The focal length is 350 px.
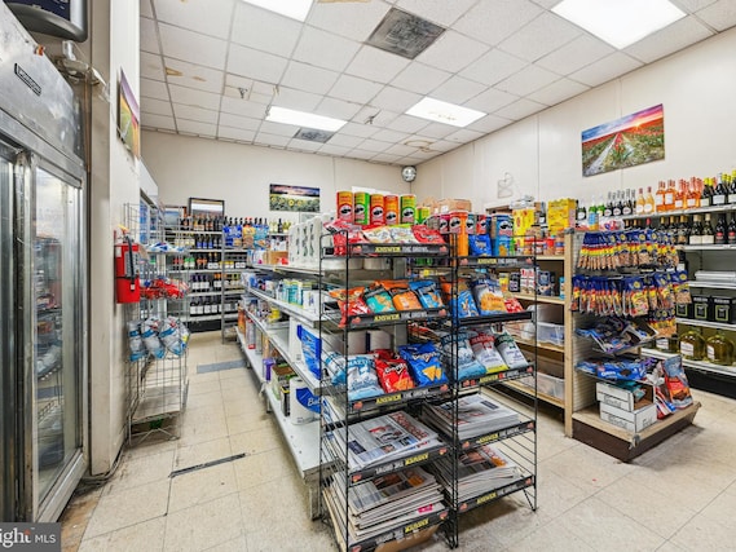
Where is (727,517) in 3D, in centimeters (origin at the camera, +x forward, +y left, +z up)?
(177, -191, -128)

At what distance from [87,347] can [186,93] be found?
4.56 meters

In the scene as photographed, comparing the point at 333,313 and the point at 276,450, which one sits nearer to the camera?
the point at 333,313

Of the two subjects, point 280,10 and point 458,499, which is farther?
point 280,10

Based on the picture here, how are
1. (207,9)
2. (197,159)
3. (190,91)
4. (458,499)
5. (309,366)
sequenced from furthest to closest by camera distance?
(197,159) → (190,91) → (207,9) → (309,366) → (458,499)

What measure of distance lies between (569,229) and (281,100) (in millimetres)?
4759

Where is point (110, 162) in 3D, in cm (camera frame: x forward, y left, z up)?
(228, 159, 71)

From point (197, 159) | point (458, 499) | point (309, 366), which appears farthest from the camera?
point (197, 159)

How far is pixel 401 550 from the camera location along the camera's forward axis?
66.2 inches

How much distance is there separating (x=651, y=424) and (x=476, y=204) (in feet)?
17.8

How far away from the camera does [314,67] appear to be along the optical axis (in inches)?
183

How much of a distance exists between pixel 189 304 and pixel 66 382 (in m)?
4.66

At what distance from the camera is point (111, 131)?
2.30 m

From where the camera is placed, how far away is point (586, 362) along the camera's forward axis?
8.66ft

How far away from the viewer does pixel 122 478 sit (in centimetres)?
234

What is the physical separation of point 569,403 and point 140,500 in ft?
9.69

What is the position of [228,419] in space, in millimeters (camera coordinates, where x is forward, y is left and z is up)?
(3180, 1219, -1265)

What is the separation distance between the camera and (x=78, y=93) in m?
2.16

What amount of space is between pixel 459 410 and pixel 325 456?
793 millimetres

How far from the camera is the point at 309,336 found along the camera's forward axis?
215 centimetres

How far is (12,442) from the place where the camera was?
1603 millimetres

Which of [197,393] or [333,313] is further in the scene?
[197,393]

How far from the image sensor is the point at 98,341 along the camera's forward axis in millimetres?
2268
